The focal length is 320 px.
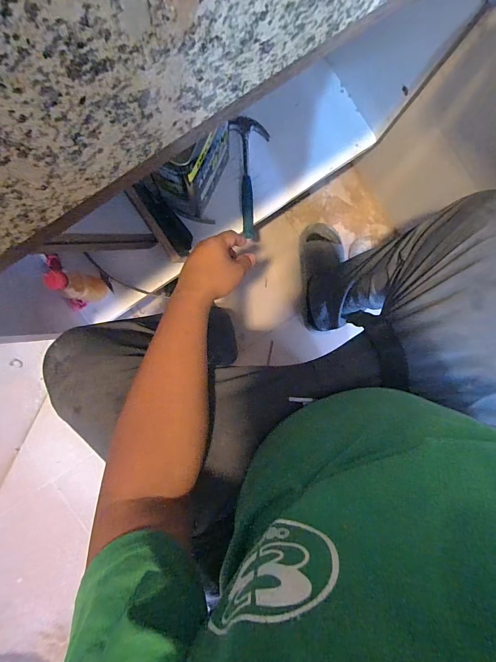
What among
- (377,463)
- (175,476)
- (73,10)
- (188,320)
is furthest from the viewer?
(188,320)

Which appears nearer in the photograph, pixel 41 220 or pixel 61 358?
pixel 41 220

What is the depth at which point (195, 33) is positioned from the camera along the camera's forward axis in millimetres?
154

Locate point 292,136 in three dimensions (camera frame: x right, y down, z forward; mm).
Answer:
(97, -428, 716)

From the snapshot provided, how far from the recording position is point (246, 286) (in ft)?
2.837

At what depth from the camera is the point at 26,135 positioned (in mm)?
147

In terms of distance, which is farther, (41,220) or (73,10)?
(41,220)

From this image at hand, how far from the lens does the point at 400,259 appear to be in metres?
0.522

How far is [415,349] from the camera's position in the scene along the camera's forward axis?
403 millimetres

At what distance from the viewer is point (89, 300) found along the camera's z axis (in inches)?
26.67

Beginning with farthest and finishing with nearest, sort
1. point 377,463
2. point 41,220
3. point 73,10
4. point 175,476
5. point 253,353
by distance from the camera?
1. point 253,353
2. point 175,476
3. point 377,463
4. point 41,220
5. point 73,10

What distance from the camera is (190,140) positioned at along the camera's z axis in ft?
0.947

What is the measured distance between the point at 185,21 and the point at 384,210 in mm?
843

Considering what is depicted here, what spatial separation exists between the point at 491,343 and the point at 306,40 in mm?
372

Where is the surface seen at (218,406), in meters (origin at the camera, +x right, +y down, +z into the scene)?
(-0.037, 0.095, 0.409)

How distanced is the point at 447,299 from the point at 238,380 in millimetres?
282

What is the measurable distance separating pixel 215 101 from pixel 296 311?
0.704 metres

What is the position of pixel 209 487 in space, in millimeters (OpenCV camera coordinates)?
(-42, 173, 360)

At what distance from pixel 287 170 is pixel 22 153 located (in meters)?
0.658

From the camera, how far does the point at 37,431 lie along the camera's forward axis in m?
0.880

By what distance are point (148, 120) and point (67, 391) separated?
1.039 feet

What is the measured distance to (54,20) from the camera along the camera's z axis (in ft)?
0.376

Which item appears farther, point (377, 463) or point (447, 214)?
point (447, 214)
